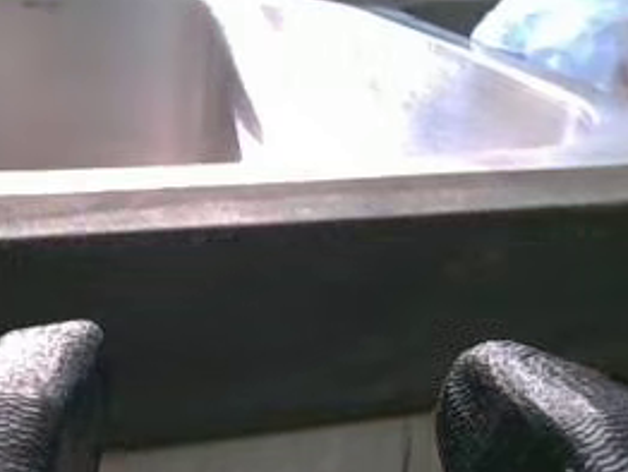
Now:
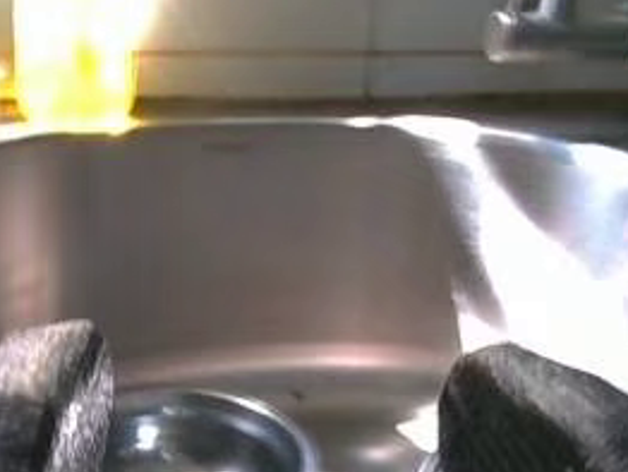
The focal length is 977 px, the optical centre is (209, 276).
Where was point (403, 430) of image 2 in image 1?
hidden
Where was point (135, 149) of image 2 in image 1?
out of view
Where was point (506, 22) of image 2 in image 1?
out of view
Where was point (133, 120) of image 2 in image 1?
out of view
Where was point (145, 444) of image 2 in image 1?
out of view
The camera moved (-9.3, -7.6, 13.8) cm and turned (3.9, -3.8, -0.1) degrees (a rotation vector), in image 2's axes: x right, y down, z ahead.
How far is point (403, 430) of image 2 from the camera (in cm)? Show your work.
Match in image 1: hidden, so can't triangulate
Depth by eye ≈ 65.1 cm
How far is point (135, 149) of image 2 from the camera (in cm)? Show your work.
Match in image 1: out of view, so can't triangulate
Depth by eye ≈ 63.8 cm
